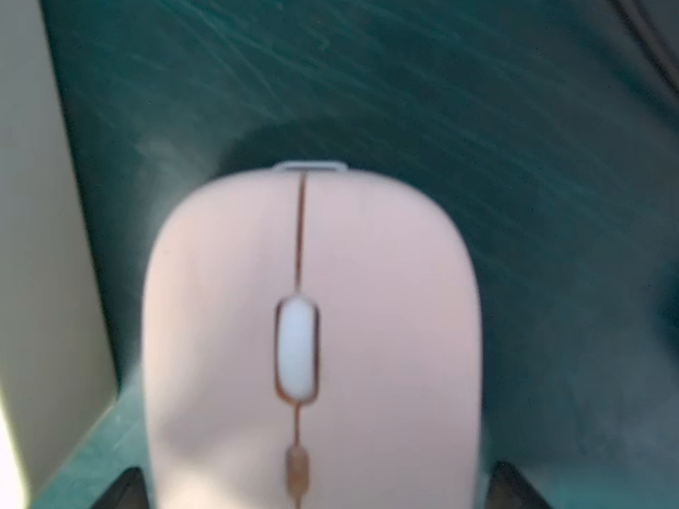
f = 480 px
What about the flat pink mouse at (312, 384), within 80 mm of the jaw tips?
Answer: Yes.
